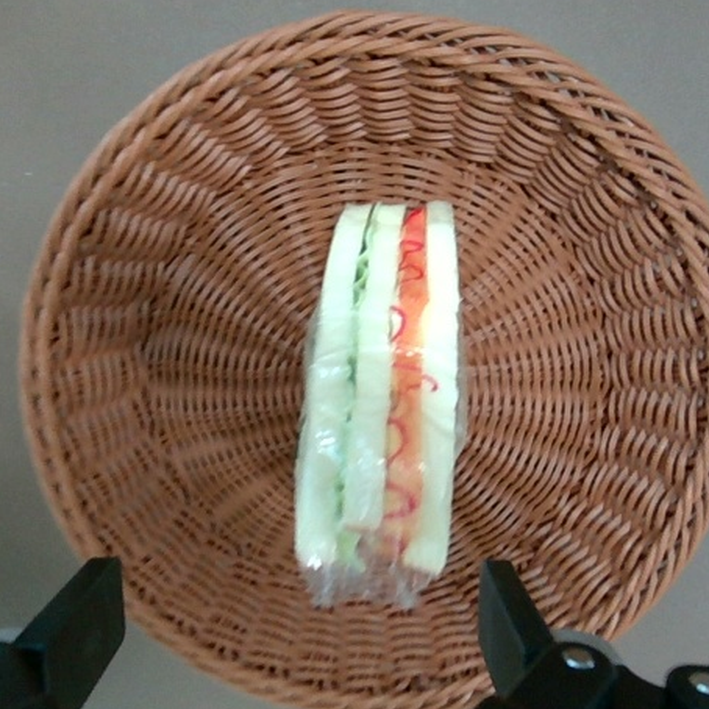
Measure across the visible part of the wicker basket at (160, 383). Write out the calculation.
True size ≈ 29.0 cm
Opposite edges: (55, 515), (707, 207)
Size in the image = √((707 - 55)² + (515 - 207)²) = 721 px
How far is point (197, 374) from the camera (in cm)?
28.9
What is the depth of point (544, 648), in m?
0.111
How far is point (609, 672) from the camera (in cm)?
10.1
